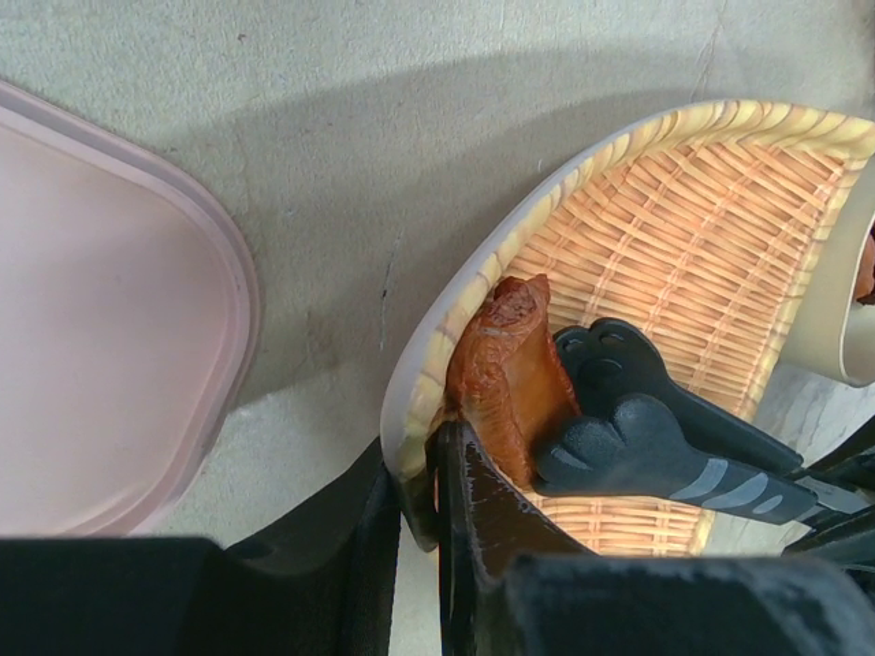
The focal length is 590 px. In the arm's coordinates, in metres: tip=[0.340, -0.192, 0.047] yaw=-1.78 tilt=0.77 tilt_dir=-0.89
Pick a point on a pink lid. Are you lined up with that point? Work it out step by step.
Pink lid: pixel (67, 297)
Spot straight below the gripper: (371, 385)
Error right in the picture ≈ -0.073 m
Error up in the picture ≈ 0.037 m
Picture right, in the arm's axes = (cos(yaw), sin(yaw)) = (cos(-1.78), sin(-1.78)) = (-0.208, -0.978)
Picture up, in the arm's axes = (-sin(yaw), cos(yaw)) = (0.978, -0.208)
Move = error right × picture right + error up × picture up = -0.073 × (-0.208, -0.978) + 0.037 × (0.978, -0.208) = (0.051, 0.064) m
New position = tip + move = (0.340, -0.192) + (0.051, 0.064) = (0.391, -0.128) m
Distance to move = √(0.051² + 0.064²) = 0.082 m
Lined up (within 0.02 m)? 0.082 ≥ 0.02, so no
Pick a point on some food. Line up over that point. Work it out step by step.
Food: pixel (510, 388)
Spot straight below the gripper: (371, 385)
Error right in the picture ≈ 0.022 m
Error up in the picture ≈ 0.008 m
Picture right, in the arm's axes = (cos(yaw), sin(yaw)) = (cos(-1.78), sin(-1.78)) = (-0.208, -0.978)
Picture up, in the arm's axes = (-sin(yaw), cos(yaw)) = (0.978, -0.208)
Move = error right × picture right + error up × picture up = 0.022 × (-0.208, -0.978) + 0.008 × (0.978, -0.208) = (0.003, -0.023) m
New position = tip + move = (0.340, -0.192) + (0.003, -0.023) = (0.343, -0.215) m
Distance to move = √(0.003² + (-0.023)²) = 0.023 m
Lined up already (within 0.02 m)? 0.023 ≥ 0.02, so no
